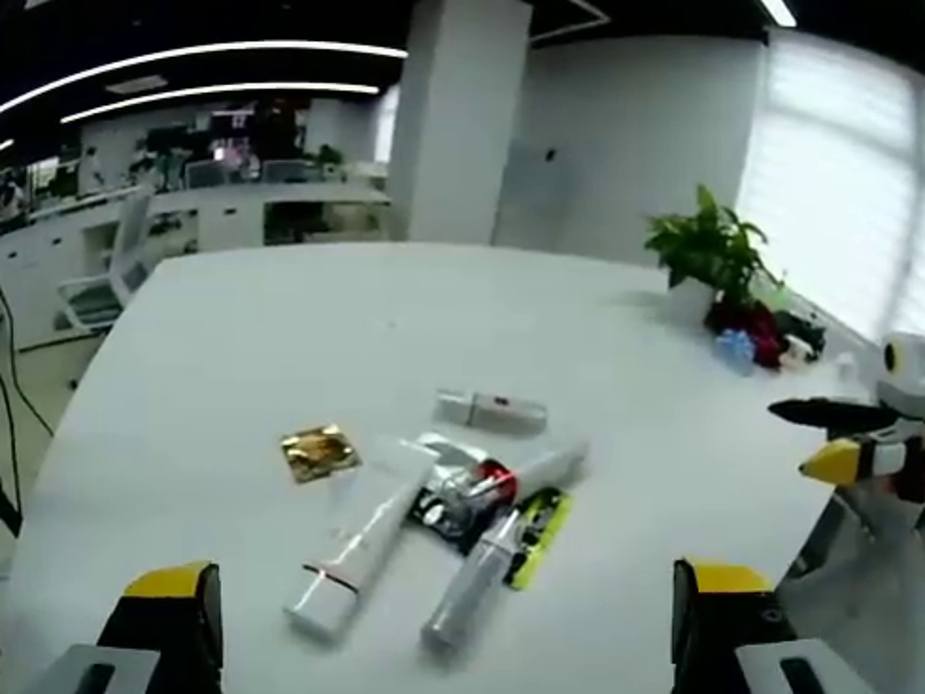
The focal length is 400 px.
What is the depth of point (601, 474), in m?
0.389
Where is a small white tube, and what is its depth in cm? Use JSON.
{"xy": [393, 470], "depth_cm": 32.2}
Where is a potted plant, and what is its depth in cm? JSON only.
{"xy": [708, 253], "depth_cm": 78.3}
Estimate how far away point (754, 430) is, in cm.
51.0
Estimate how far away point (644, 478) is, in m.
0.389
